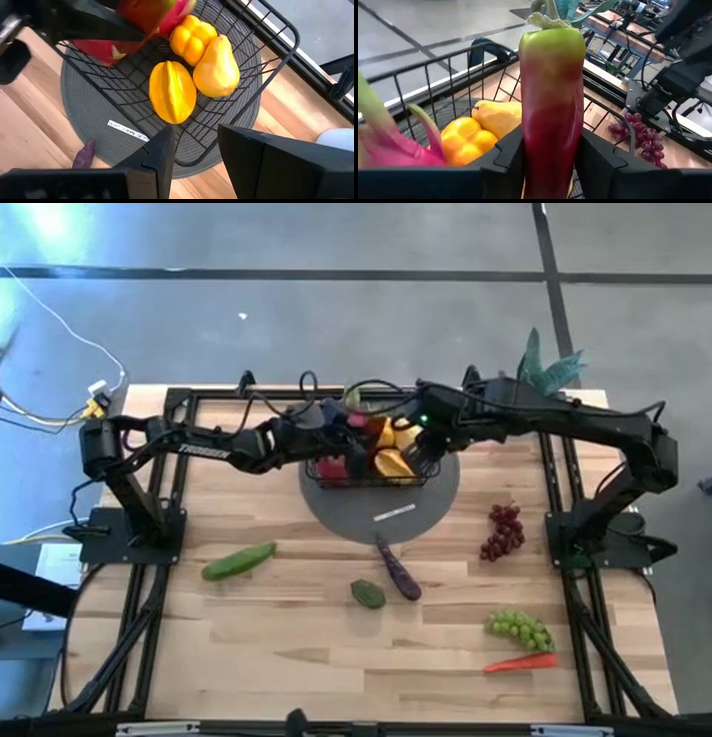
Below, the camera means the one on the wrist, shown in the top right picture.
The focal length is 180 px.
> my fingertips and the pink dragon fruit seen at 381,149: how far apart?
4.2 in
